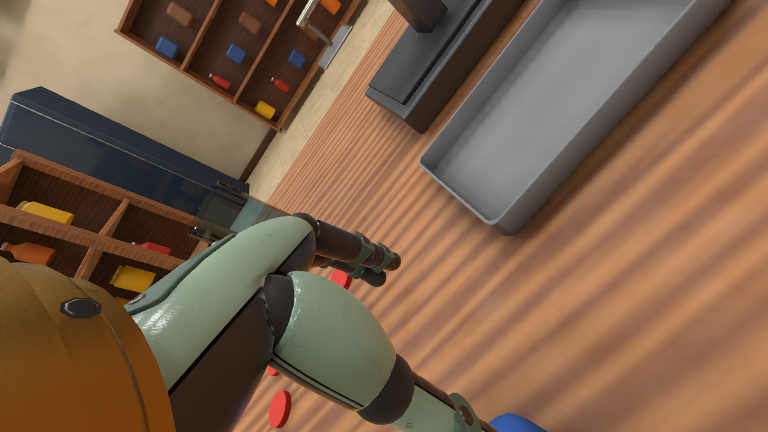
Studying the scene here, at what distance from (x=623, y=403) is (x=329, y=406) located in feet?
0.882

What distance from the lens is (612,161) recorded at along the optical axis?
0.717 ft

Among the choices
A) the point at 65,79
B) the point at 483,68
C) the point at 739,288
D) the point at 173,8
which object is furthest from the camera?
the point at 65,79

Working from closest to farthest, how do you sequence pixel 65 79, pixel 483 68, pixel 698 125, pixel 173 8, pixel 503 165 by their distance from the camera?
pixel 698 125 < pixel 503 165 < pixel 483 68 < pixel 173 8 < pixel 65 79

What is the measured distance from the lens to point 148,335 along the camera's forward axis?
0.168 feet

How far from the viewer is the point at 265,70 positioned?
4.597m

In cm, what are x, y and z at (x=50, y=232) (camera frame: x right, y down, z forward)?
(-173.9, 8.6, 162.2)

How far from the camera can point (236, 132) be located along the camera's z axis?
5231 mm

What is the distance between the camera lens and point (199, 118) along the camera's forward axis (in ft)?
16.253

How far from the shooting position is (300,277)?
7.9cm

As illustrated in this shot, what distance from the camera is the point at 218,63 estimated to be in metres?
4.369

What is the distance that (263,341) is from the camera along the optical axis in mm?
64

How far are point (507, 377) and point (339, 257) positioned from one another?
15.5 cm

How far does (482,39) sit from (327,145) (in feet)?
1.313

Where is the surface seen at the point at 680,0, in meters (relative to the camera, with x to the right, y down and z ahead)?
(0.216, -0.157, 0.227)

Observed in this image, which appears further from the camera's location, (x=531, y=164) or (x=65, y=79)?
(x=65, y=79)

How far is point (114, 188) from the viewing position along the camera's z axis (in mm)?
2123

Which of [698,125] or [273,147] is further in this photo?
[273,147]

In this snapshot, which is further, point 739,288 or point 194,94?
point 194,94

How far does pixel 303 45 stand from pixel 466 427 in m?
5.332

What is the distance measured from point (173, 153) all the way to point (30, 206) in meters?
3.072

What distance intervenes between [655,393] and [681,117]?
0.545ft

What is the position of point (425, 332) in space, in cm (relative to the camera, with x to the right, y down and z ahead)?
(3.7, 10.4, 27.7)
